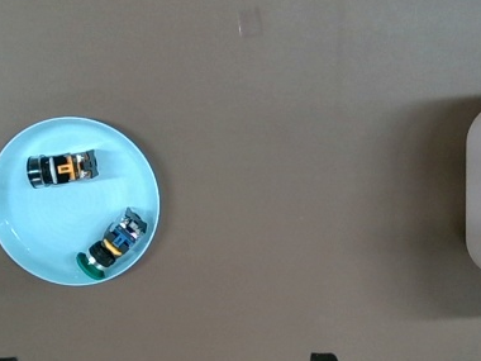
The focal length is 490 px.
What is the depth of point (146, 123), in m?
0.531
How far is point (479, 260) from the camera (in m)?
0.521
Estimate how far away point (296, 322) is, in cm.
56.9
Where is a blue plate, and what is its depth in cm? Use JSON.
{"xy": [47, 224], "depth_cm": 54.5}
